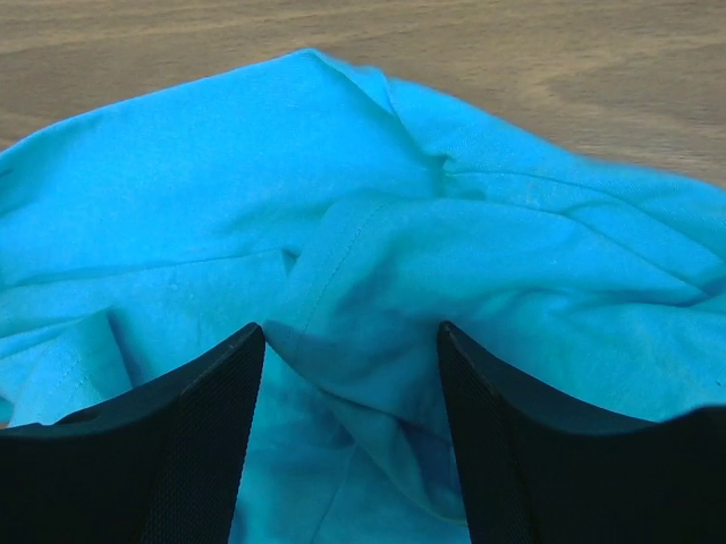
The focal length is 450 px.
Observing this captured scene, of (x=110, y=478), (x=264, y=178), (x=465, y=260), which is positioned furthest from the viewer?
(x=264, y=178)

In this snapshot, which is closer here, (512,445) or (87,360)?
(512,445)

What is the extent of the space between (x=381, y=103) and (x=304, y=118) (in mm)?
30

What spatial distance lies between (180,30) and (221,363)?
0.142 meters

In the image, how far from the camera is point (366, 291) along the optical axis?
0.140 meters

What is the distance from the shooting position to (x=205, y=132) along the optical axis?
0.175 metres

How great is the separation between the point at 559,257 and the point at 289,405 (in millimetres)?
102

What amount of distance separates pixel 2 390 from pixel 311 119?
152 millimetres

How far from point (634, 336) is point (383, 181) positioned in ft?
0.306

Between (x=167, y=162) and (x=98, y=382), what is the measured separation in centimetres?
8.8

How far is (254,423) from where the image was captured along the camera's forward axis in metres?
0.158

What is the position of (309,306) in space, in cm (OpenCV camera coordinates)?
(-1.8, 1.0, 14.2)

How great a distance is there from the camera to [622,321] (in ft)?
0.421

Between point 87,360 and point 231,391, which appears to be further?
point 87,360

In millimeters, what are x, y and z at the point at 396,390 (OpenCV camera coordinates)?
(9, 36, 139)

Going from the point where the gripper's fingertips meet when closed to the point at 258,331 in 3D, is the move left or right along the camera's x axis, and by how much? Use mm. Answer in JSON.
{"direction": "left", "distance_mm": 29}

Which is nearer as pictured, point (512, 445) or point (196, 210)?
point (512, 445)

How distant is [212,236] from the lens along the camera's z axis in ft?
0.578

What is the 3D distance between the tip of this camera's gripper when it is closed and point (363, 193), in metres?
0.049

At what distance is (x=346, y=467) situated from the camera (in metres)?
0.142

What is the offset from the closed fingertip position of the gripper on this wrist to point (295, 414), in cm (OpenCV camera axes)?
(-1.9, 2.9, 0.7)

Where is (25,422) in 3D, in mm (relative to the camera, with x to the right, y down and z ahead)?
(-114, 49, 147)

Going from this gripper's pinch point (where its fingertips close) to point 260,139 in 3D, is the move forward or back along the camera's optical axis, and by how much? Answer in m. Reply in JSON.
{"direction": "forward", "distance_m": 0.021}

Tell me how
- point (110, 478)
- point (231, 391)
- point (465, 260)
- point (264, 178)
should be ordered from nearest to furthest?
point (110, 478), point (231, 391), point (465, 260), point (264, 178)

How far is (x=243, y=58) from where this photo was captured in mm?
171

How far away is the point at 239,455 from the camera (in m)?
0.121

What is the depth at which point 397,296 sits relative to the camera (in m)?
0.141
